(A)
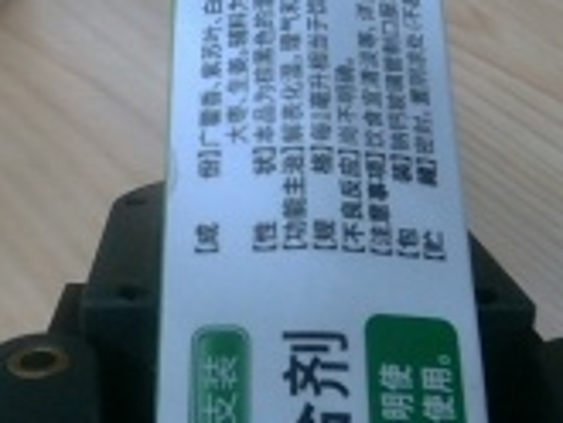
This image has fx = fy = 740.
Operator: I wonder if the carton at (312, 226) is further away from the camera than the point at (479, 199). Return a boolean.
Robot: false
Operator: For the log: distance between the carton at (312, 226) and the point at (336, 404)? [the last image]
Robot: about 0.02m
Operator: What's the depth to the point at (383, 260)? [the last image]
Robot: about 0.08m
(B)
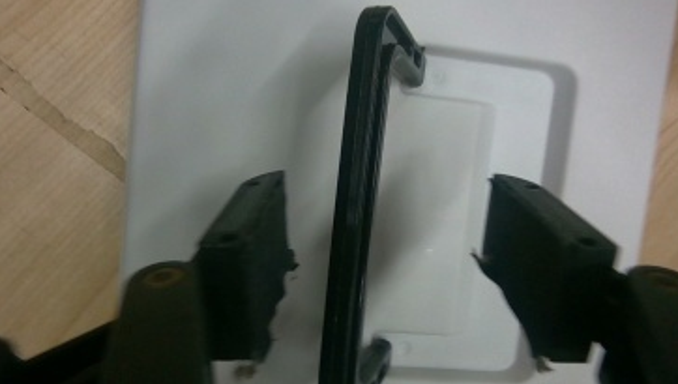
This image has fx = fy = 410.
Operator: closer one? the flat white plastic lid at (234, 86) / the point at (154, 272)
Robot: the point at (154, 272)
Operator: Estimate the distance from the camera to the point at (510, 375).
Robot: about 0.15m
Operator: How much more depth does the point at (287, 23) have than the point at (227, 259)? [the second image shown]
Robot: about 0.07m
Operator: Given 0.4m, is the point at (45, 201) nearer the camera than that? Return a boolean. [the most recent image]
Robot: true
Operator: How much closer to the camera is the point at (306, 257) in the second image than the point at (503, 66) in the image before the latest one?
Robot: 0.09m
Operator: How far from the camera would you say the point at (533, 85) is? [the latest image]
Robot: about 0.14m
